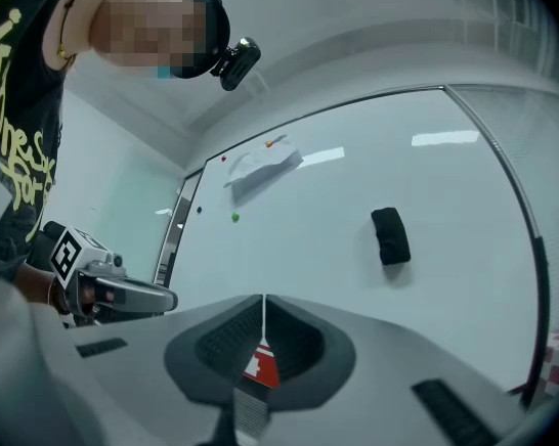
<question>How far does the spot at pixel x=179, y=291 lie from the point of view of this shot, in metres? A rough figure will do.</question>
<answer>Maybe 0.49 metres.</answer>
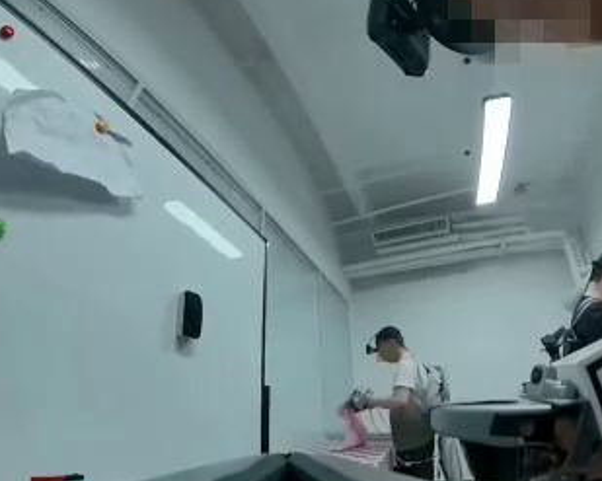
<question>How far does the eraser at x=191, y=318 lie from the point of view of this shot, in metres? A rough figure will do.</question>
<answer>Maybe 0.62 metres.</answer>
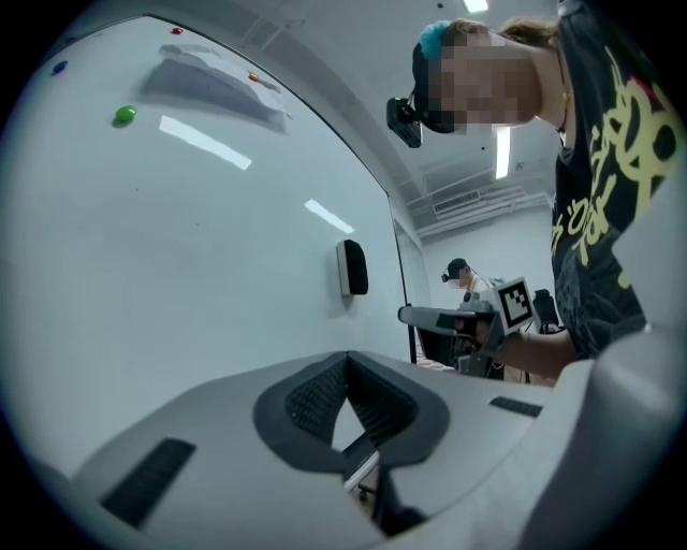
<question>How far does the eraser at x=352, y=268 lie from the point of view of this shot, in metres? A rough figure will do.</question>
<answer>Maybe 0.30 metres.</answer>
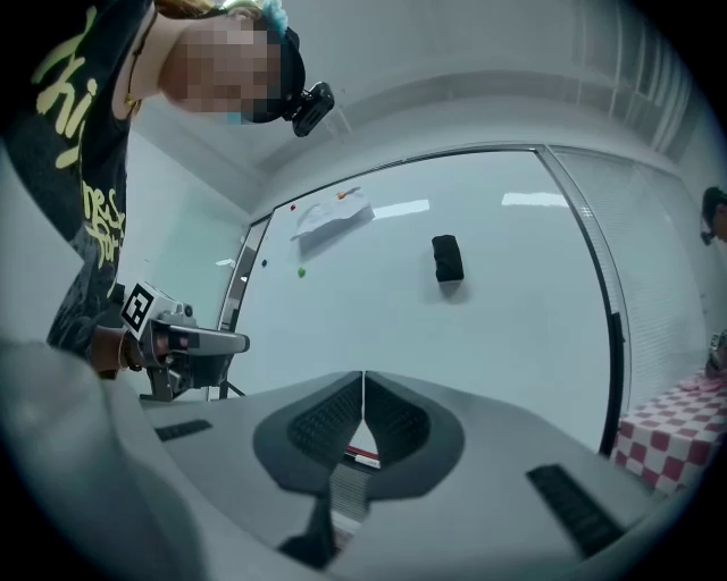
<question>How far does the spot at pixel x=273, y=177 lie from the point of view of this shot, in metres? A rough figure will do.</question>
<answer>Maybe 2.03 metres.</answer>
